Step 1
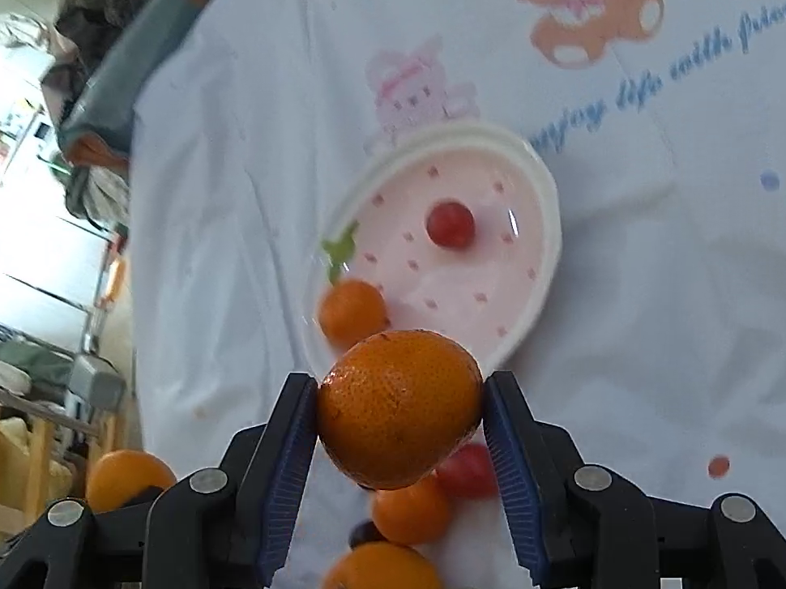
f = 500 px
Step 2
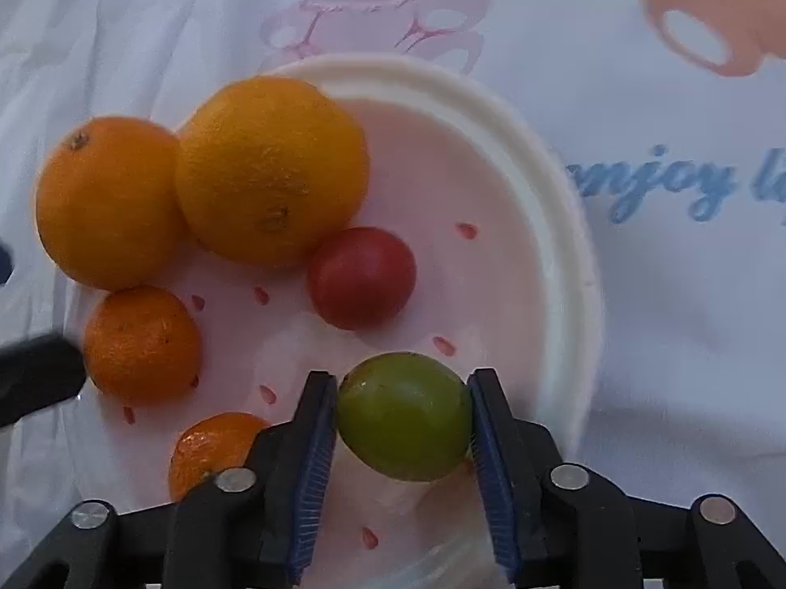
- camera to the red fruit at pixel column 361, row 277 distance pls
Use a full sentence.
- The red fruit at pixel column 361, row 277 is at a depth of 14.1 cm.
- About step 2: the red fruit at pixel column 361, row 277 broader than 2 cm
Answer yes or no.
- Yes.
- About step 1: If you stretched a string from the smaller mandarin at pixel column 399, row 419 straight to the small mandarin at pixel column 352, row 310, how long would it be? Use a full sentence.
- The real-world distance between the smaller mandarin at pixel column 399, row 419 and the small mandarin at pixel column 352, row 310 is approximately 21.9 cm.
